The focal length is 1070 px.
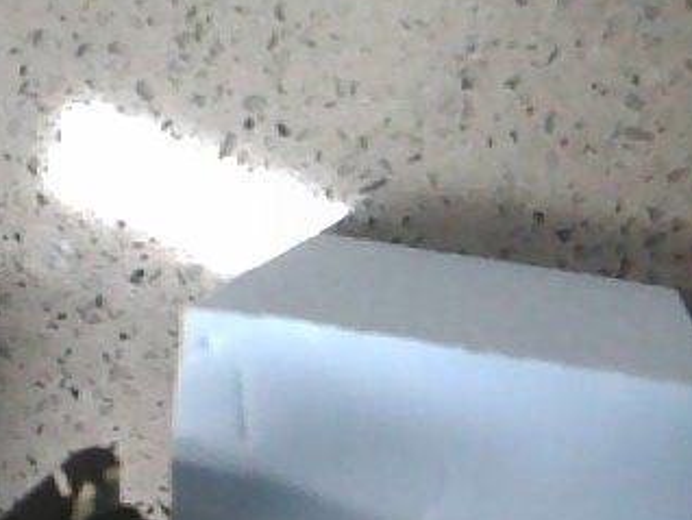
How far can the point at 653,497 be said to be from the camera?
0.365ft

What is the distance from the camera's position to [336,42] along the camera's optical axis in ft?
0.553

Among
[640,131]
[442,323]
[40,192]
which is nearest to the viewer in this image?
[442,323]

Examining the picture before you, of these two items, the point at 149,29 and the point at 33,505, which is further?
the point at 149,29

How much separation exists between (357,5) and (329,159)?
0.025 m

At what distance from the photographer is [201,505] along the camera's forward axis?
0.120 metres

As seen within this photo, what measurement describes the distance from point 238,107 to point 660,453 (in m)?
0.092

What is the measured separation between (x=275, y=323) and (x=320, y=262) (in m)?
0.034

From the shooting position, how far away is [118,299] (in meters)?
0.182

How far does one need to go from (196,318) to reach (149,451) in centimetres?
7.5

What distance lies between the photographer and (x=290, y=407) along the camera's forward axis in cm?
11.7

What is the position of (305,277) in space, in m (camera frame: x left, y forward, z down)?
(0.005, 0.138, 0.002)

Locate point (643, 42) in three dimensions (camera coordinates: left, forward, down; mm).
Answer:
(-45, 160, -33)

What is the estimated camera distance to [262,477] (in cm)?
11.9

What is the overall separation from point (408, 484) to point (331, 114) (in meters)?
0.073

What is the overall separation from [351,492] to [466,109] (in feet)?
0.235

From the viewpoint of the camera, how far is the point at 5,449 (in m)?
0.191

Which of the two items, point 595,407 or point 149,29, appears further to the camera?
point 149,29

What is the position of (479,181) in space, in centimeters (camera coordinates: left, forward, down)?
(-2.1, 16.7, -1.2)

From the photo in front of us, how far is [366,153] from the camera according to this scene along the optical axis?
170mm

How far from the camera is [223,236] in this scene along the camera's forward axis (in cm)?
17.7

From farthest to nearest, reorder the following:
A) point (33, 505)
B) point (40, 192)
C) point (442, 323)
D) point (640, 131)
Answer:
point (40, 192)
point (640, 131)
point (442, 323)
point (33, 505)

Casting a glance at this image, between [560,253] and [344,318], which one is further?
[560,253]
